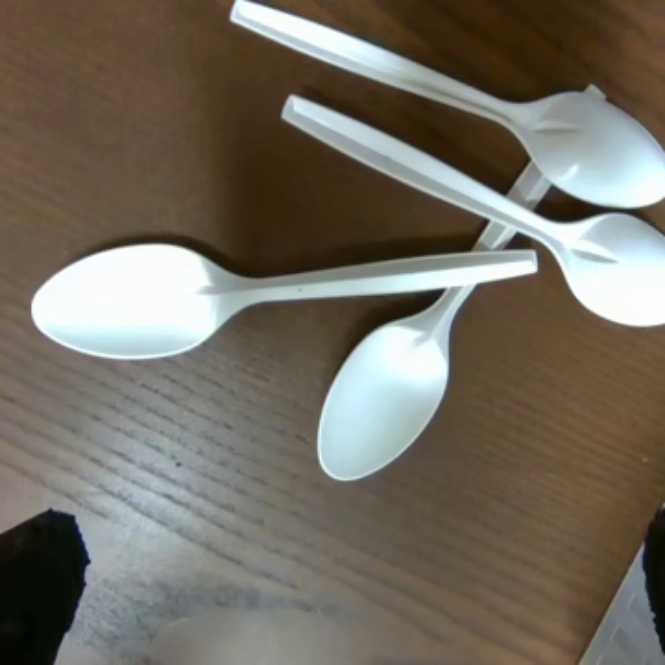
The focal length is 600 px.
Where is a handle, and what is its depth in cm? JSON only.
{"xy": [423, 274], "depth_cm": 20.6}
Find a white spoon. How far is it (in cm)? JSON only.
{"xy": [137, 302], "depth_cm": 19.7}
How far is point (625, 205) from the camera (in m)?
0.218
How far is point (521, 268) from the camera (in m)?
0.211
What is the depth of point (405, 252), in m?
0.216
